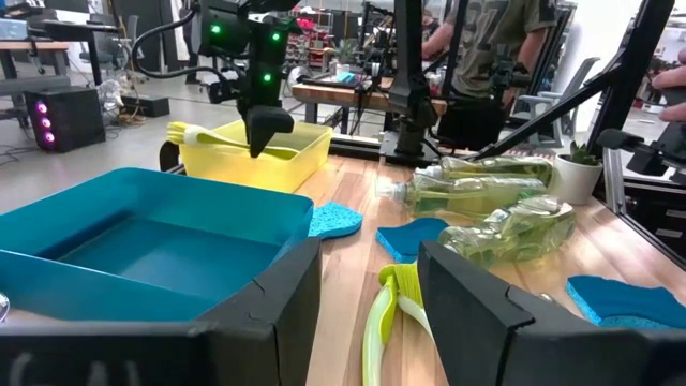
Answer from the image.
[request] Is a rightward move in the image the correct choice for getting from the bottle @ x=527, y=228 to the sponge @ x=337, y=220?
a: yes b: no
[reply] b: no
[request] To wedge a folded napkin into the gap between the sponge and the bottle @ x=527, y=228, which side of the bottle @ x=527, y=228 should it go against, from the camera's view: left or right?
a: right b: left
[reply] b: left
